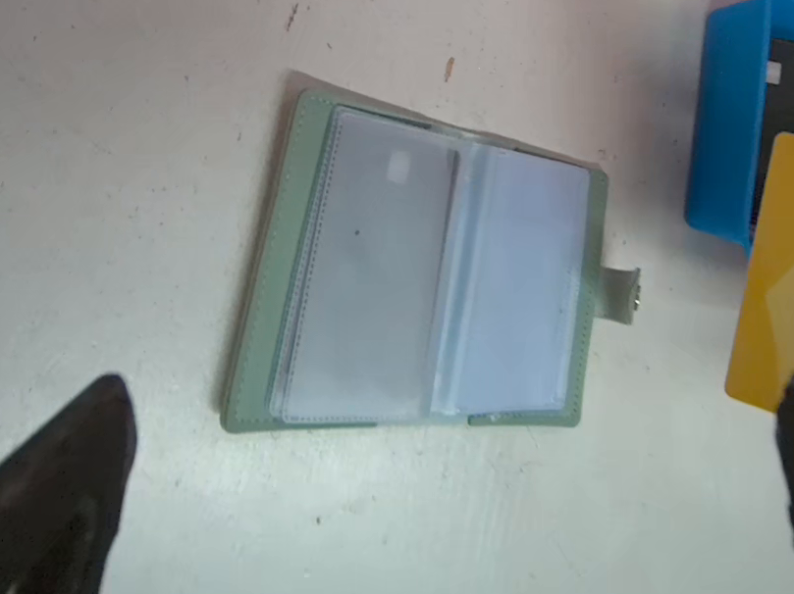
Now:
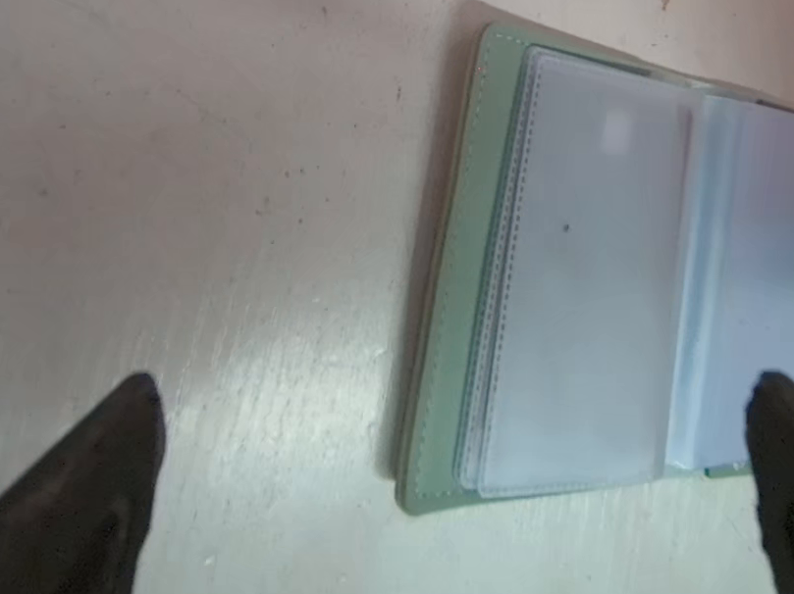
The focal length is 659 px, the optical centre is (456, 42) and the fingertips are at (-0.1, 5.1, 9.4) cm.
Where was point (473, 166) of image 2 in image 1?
[290, 188]
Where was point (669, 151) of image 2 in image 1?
[440, 182]
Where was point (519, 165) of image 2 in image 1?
[324, 188]
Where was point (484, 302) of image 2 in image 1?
[294, 284]
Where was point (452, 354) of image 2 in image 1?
[268, 320]
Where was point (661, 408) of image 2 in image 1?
[428, 368]
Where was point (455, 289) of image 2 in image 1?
[272, 274]
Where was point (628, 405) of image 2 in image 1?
[401, 364]
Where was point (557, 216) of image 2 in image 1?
[351, 225]
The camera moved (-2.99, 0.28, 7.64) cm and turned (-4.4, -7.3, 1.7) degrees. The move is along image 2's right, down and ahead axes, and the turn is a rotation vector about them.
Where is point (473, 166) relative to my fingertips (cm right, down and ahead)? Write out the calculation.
In image 1: (290, 188)
Lens distortion: small
Corrected for the turn = (290, 188) rotated by (4.4, 7.3, -1.7) degrees = (382, 136)
Shift in x = 382 − 473 = -91 px
Pixels from centre = 382 − 456 = -74 px
Depth = (focal length × move right − pixels from centre × move ahead) / shift = (659 × (-2.99) − (-74) × 7.64) / (-91) = (-1970.41 − (-565.36)) / (-91) = -1405.05 / (-91) = 15.4 cm
Right of the camera ≈ 0.4 cm
Down from the camera ≈ 2.7 cm
Offset = (right, down, depth) − fingertips = (0.4, 2.7, 15.4) − (-0.1, 5.1, 9.4) = (0.5, -2.4, 6.0) cm
Between the fingers? no
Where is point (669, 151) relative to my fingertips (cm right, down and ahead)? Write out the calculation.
In image 1: (440, 182)
Lens distortion: small
Corrected for the turn = (440, 182) rotated by (4.4, 7.3, -1.7) degrees = (527, 130)
Shift in x = 527 − 669 = -142 px
Pixels from centre = 527 − 456 = 71 px
Depth = (focal length × move right − pixels from centre × move ahead) / shift = (659 × (-2.99) − 71 × 7.64) / (-142) = (-1970.41 − 542.44) / (-142) = -2512.85 / (-142) = 17.7 cm
Right of the camera ≈ 5.7 cm
Down from the camera ≈ 2.7 cm
Offset = (right, down, depth) − fingertips = (5.7, 2.7, 17.7) − (-0.1, 5.1, 9.4) = (5.8, -2.4, 8.3) cm
Between the fingers? no
